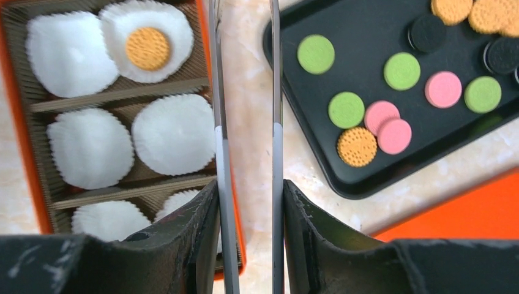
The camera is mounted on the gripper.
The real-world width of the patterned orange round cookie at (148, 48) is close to 5.1 cm.
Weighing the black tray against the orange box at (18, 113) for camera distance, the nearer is the orange box.
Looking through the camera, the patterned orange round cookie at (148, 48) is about 29.9 cm away.
